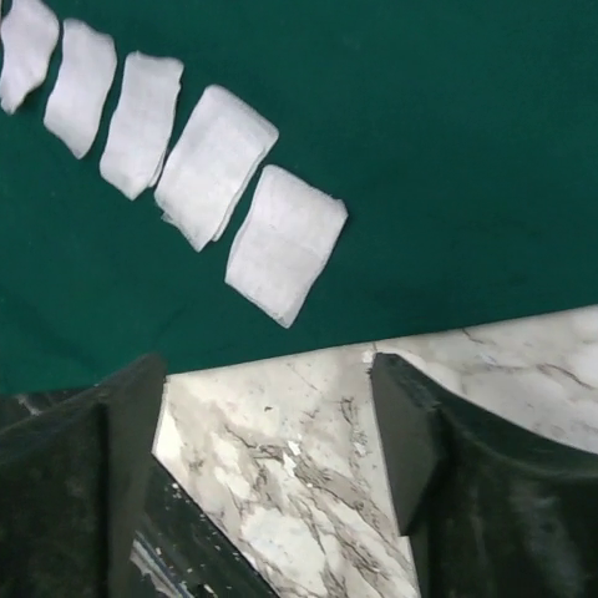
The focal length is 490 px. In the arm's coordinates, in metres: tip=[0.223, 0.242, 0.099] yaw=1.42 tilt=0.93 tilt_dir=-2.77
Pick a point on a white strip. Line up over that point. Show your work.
White strip: pixel (76, 102)
Where the gripper would land: (372, 325)
Gap right in the image ≈ -0.190 m
Gap up in the image ≈ 0.122 m
Image right, in the arm's axes = (cos(yaw), sin(yaw)) = (cos(1.42), sin(1.42)) = (0.150, 0.989)
Image up, in the arm's axes = (-sin(yaw), cos(yaw)) = (-0.989, 0.150)
Move = gap right × image right + gap up × image up = -0.190 × (0.150, 0.989) + 0.122 × (-0.989, 0.150) = (-0.149, -0.170) m
New position = tip + move = (0.223, 0.242) + (-0.149, -0.170) = (0.074, 0.072) m
Length of the move = √((-0.149)² + (-0.170)²) = 0.226 m
Lined up before moving (within 0.02 m)? 0.226 ≥ 0.02, so no
